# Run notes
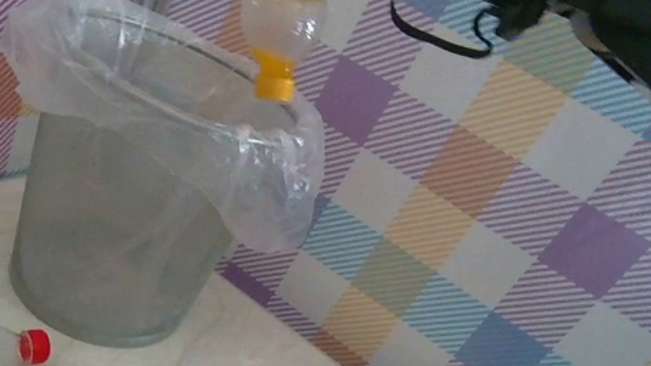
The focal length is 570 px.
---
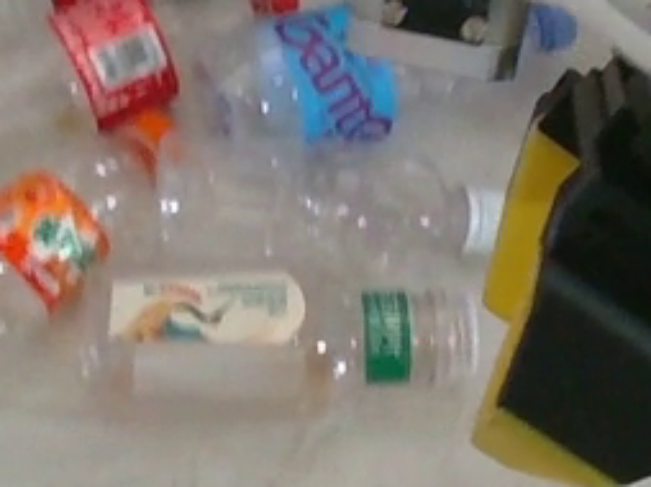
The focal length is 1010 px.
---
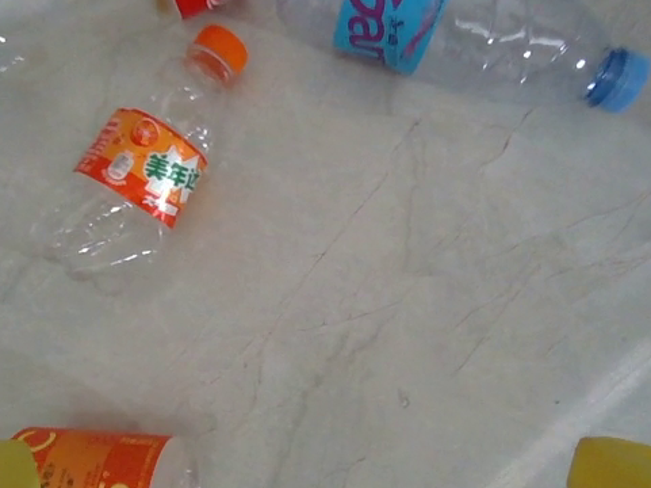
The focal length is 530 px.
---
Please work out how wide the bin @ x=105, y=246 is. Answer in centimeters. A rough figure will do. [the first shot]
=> Best guess: 28 cm.
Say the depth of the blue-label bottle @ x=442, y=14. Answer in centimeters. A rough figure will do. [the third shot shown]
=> 25 cm from the camera.
